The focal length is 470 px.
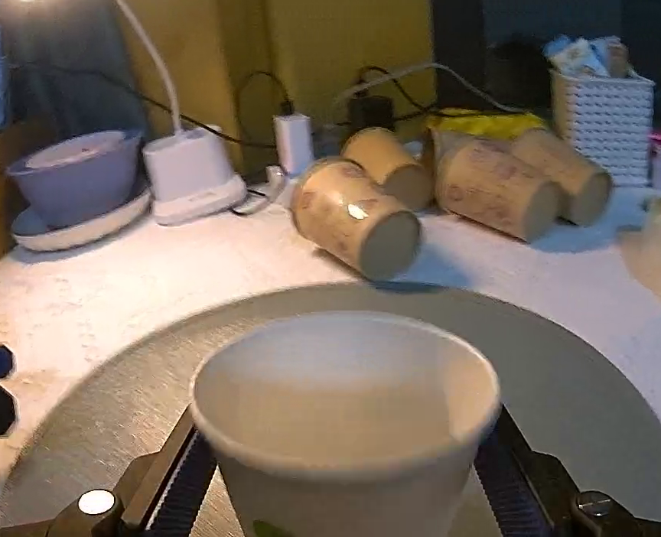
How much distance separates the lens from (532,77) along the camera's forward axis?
0.544 metres

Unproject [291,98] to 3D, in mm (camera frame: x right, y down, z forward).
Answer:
(-44, -187, 494)

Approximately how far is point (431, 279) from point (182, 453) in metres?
0.245

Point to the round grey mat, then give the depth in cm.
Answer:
(581, 382), 20.3 cm

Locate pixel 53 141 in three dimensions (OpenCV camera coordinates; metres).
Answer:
(-0.378, -0.176, 0.548)

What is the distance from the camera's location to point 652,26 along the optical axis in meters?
0.517

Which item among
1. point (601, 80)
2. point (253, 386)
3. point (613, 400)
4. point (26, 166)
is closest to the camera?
point (253, 386)

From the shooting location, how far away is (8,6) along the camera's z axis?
1.486 feet

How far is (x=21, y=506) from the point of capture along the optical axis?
17.0cm

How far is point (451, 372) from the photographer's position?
0.114 metres

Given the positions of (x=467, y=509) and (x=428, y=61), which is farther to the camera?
(x=428, y=61)

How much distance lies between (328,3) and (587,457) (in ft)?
1.529

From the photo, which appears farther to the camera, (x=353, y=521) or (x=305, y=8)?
(x=305, y=8)

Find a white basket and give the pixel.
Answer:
(600, 129)

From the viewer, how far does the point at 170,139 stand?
49.6 cm

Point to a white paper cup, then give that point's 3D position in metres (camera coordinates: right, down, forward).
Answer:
(352, 473), at (0.004, 0.035, 0.075)

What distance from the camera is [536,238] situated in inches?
13.53

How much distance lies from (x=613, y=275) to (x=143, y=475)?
0.311 metres

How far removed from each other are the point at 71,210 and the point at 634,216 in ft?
1.808

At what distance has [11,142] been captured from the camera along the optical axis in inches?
18.20
